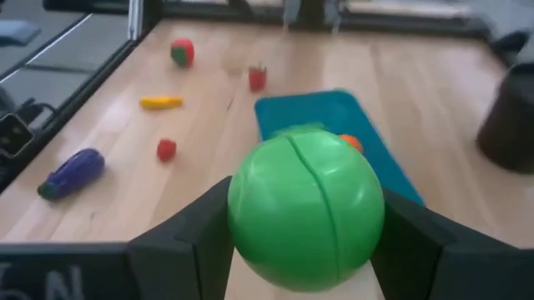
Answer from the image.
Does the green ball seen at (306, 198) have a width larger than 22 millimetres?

Yes.

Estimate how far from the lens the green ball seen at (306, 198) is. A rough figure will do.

About 0.07 metres.

